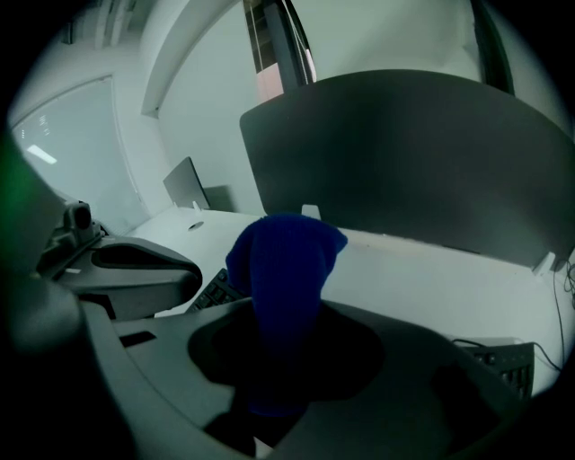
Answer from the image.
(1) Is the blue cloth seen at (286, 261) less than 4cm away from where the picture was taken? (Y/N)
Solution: N
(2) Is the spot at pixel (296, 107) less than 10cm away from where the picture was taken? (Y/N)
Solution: N
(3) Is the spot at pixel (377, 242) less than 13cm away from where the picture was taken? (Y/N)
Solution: N
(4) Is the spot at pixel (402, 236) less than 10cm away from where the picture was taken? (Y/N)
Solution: N
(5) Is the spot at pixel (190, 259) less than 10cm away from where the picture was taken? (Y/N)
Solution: N
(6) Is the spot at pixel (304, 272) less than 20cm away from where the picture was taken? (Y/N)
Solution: Y
